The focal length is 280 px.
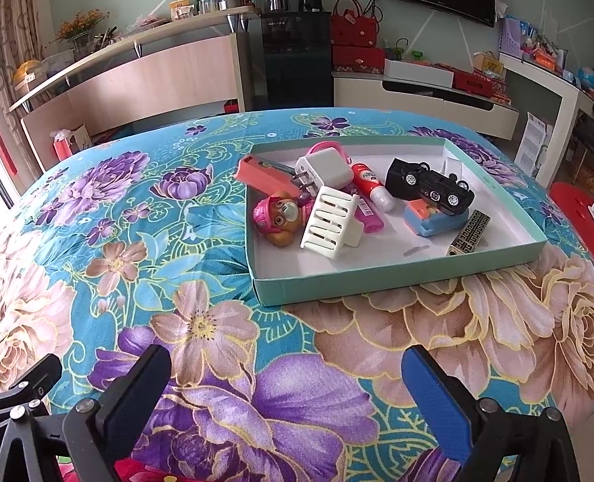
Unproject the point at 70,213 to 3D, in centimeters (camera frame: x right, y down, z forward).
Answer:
(-34.5, -5.3, 31.5)

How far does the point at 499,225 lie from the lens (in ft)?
0.824

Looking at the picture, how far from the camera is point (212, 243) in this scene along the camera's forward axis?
24.5 cm

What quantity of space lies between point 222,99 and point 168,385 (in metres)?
1.579

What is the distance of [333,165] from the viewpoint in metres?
0.260

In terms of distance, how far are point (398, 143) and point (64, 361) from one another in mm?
467

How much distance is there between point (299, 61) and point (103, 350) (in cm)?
136.6

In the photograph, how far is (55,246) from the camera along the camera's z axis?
26.1 centimetres

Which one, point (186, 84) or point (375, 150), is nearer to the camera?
point (375, 150)

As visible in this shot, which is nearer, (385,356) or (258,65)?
(385,356)

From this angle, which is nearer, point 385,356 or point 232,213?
point 385,356

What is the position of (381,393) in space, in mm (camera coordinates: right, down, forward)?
(53, 93, 145)

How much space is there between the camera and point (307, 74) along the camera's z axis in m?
1.174

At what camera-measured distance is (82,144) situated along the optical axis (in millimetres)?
1125

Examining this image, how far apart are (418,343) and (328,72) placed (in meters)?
1.355

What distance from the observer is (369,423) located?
5.19 inches

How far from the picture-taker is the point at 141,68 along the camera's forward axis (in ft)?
3.801

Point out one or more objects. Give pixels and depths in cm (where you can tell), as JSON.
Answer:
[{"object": "shiny black toy car", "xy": [429, 185], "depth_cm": 22.5}, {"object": "white plug", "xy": [324, 169], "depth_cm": 25.4}, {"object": "thin dark bar", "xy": [470, 234], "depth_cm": 22.0}, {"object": "red stool", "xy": [577, 212]}, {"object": "box", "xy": [375, 286], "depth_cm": 19.6}, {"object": "pink puppy toy", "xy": [279, 218], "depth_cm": 22.8}]
